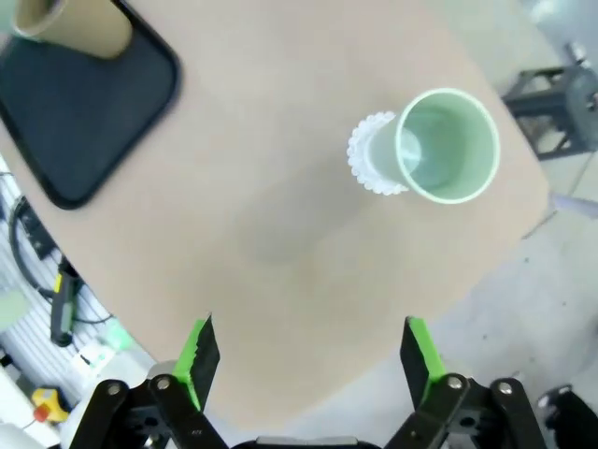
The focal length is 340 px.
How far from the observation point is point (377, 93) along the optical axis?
369mm

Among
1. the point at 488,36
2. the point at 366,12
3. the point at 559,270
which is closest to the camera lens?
the point at 366,12

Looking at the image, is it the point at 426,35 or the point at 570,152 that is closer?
the point at 426,35

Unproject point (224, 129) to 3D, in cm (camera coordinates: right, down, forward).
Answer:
(-8.9, -12.6, 37.8)

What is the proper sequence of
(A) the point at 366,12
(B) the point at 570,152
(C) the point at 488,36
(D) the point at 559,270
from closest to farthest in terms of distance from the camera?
(A) the point at 366,12, (B) the point at 570,152, (C) the point at 488,36, (D) the point at 559,270

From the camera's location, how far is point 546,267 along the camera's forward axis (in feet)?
4.481

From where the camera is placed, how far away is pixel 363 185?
39.1 cm

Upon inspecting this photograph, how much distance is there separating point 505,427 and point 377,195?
1.111ft

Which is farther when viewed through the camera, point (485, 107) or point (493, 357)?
point (493, 357)

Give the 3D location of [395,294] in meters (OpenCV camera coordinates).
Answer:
(0.122, 0.073, 0.418)

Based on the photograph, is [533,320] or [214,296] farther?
[533,320]

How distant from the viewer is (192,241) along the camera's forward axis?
15.95 inches

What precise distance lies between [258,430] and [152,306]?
0.819ft

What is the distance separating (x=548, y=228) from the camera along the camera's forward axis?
1.331m

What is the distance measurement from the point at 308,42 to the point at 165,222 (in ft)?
0.918

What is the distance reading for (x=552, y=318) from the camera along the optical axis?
1.422 metres

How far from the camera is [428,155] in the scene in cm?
37.2

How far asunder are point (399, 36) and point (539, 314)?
65.85 inches

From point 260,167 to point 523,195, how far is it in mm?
354

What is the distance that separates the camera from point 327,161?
0.386 metres

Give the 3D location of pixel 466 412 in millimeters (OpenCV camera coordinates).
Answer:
(49, 52, 83)

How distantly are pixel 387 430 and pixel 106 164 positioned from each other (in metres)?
1.771

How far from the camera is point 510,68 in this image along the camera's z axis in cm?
120.8
